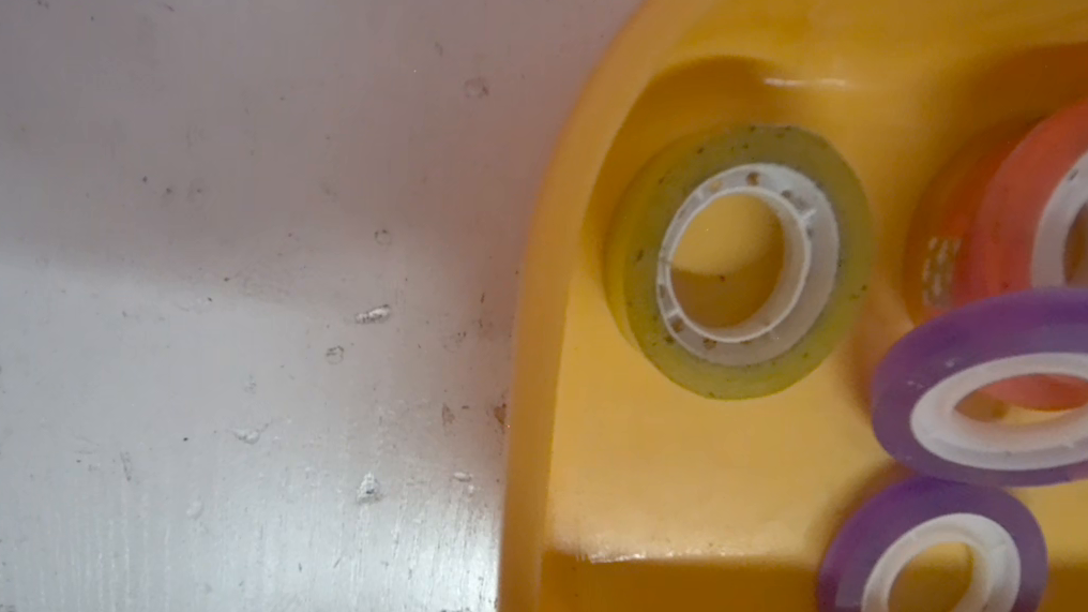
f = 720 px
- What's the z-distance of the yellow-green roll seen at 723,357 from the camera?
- 146 mm
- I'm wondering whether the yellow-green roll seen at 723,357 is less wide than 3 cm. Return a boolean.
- false
